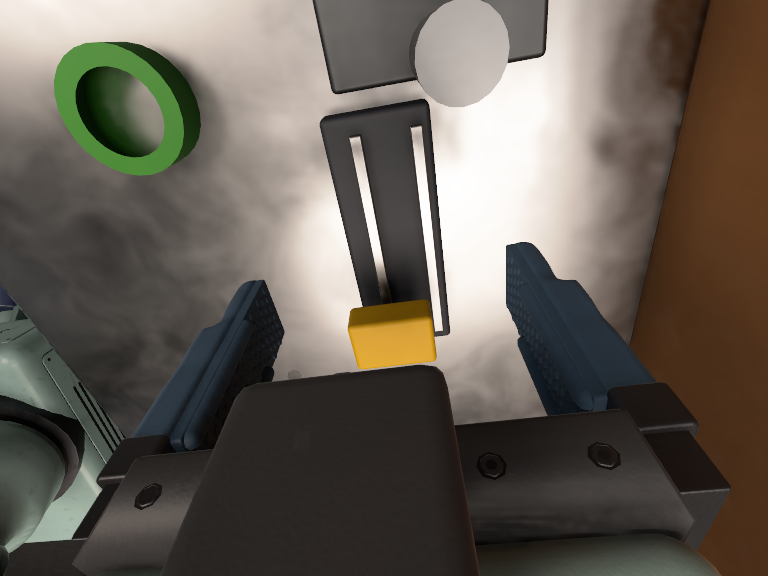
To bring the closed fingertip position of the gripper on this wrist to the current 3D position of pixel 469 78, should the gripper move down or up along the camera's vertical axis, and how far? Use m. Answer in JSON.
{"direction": "up", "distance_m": 0.084}

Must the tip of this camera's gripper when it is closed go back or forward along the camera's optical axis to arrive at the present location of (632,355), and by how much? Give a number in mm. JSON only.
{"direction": "back", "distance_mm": 68}

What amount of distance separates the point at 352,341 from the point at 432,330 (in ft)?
0.156

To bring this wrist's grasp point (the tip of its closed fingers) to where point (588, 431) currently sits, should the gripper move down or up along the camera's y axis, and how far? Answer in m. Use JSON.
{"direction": "down", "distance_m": 0.023}

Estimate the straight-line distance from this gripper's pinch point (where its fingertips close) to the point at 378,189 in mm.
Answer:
90

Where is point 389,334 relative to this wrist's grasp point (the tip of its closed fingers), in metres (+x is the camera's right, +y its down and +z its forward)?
(0.002, 0.026, 0.068)

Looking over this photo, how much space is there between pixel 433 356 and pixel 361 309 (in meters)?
0.052

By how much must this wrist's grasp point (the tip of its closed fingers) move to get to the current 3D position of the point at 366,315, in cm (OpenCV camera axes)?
(-1.2, 1.5, 7.4)

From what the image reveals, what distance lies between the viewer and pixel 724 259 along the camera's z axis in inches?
7.89

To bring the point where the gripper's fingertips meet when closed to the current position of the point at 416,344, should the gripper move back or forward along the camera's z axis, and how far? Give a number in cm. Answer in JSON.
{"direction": "forward", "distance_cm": 7.2}

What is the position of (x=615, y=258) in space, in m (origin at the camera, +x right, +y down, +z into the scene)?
(0.161, -0.021, 0.269)

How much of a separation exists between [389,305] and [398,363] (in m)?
0.036

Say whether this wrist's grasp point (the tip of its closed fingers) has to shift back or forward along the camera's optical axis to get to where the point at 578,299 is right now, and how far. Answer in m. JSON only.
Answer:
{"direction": "back", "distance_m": 0.048}

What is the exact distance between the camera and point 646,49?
0.665 ft

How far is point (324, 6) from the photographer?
0.182 m

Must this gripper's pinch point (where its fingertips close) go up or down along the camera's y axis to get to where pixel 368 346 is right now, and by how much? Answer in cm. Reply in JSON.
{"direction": "down", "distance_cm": 3.4}

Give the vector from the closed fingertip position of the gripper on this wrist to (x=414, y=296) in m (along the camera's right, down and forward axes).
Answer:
(0.020, 0.005, 0.109)

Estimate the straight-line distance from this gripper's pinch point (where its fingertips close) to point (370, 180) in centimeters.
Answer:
9.1

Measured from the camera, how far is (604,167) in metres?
0.236

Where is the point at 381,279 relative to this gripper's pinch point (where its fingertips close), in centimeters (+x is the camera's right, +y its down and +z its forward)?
(-0.3, -0.7, 9.6)
